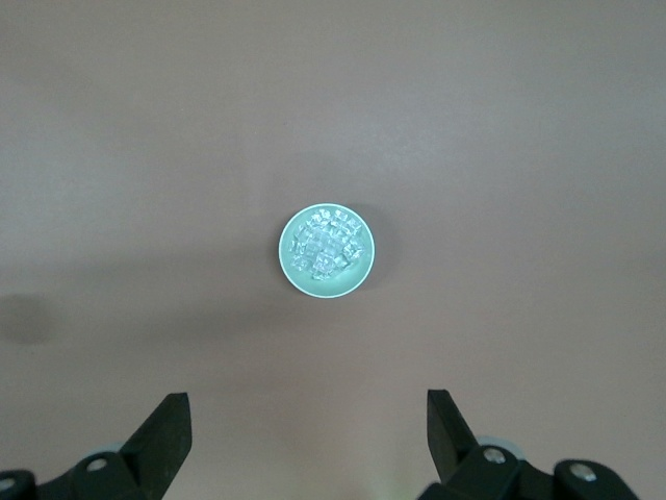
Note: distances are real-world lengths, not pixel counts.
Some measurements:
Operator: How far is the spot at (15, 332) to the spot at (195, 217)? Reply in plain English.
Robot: About 350 mm, straight-line.
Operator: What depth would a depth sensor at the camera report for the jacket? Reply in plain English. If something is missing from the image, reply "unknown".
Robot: unknown
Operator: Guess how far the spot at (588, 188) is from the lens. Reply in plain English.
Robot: 610 mm.
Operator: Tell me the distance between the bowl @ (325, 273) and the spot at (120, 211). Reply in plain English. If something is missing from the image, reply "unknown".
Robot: Just about 326 mm.
